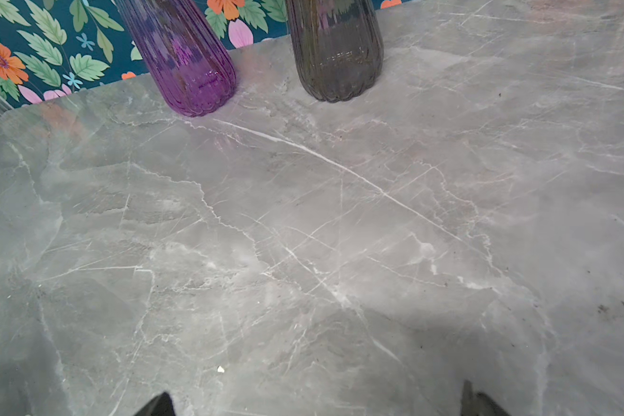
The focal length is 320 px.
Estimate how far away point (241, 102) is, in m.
0.435
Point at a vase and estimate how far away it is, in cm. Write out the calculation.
Location: (184, 54)
Endpoints: (134, 40), (196, 8)
Apparent size = sqrt((196 - 134)**2 + (40 - 8)**2) = 70 px
Real size ~ 8.2 cm
Distance from the camera = focal length * real size / apparent size = 320 * 8.2 / 70 = 37.5 cm
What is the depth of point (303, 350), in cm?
22.9
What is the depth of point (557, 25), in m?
0.345
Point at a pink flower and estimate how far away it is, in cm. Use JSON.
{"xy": [241, 34], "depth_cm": 55.1}
